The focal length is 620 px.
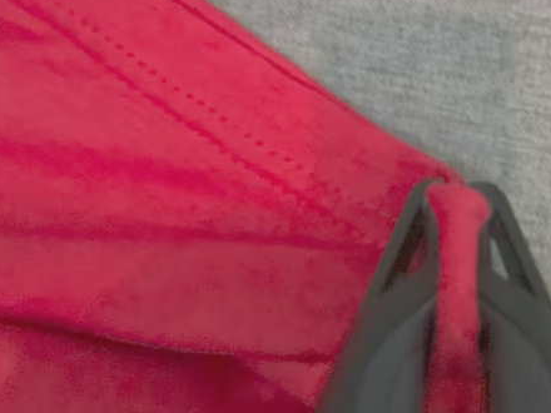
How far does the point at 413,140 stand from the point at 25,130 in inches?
2.55

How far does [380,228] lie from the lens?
102 millimetres

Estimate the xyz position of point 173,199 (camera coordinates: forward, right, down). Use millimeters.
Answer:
(111, -16, -1)

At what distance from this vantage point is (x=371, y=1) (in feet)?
0.341

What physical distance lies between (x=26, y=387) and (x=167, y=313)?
2.6cm

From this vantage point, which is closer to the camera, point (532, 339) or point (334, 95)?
point (532, 339)

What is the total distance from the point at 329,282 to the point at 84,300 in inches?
1.64

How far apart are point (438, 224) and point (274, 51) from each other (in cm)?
4.3

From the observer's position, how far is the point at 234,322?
0.111 meters

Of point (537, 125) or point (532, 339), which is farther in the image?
point (537, 125)

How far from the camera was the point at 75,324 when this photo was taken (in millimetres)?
117

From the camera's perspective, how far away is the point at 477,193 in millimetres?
90

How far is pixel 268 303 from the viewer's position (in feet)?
0.358

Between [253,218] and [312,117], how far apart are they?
2.0cm

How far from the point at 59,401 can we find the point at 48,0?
2.65 inches

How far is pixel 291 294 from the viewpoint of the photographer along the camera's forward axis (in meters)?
0.108

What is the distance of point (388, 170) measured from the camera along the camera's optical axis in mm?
102

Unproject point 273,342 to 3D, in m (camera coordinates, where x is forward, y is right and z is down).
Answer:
(0.109, 0.000, 0.023)

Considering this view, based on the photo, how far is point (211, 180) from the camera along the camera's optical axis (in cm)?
10.9

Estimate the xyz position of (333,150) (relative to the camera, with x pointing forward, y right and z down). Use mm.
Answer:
(103, 10, -9)
